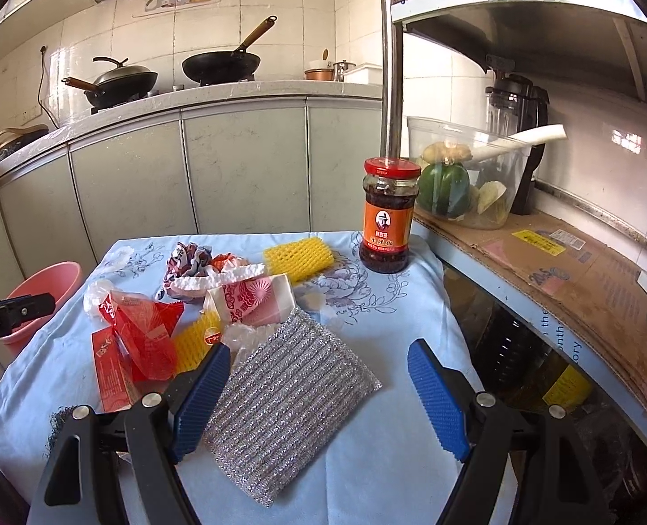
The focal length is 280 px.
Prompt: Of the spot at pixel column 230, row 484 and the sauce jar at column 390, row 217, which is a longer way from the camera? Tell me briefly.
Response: The sauce jar at column 390, row 217 sits farther back.

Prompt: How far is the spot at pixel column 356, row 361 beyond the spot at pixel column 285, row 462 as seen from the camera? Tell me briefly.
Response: by 56 mm

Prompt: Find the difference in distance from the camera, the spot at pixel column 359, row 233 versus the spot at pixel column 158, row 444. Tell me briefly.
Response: 356 mm farther.

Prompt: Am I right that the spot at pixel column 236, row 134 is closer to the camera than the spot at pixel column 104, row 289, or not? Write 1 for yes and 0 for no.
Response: 0

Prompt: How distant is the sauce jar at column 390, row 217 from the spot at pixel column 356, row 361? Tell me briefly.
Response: Estimated: 174 mm.

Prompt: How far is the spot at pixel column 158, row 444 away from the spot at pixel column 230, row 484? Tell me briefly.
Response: That's roughly 127 mm.

